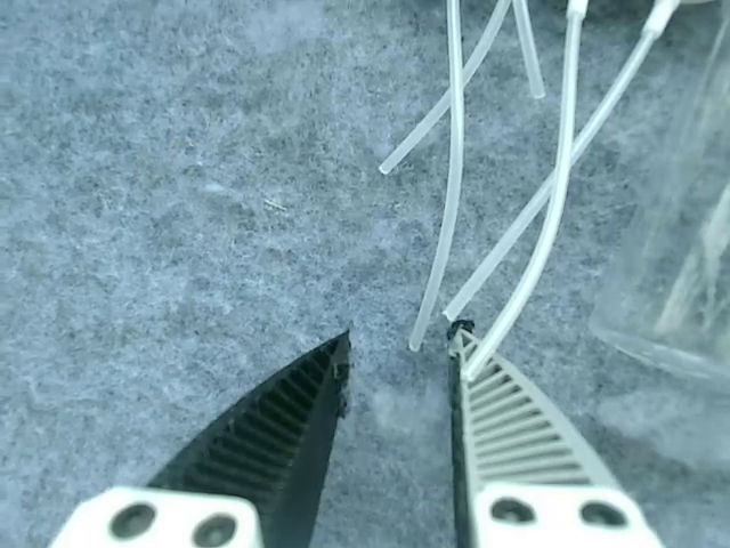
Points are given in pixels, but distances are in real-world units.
Point (307, 497) and point (489, 345) are 2 inches apart.
Point (307, 497) lies at roughly 4 inches from the camera.
The straight-line distance between point (616, 338) and point (389, 405) is 2 inches.
The distance between the lens and point (389, 405) is 5 inches.
The distance from the camera to point (489, 345) is 5 inches.
The picture puts point (653, 309) at a depth of 5 inches.
The actual distance between point (321, 507) and point (653, 309) is close to 4 inches.
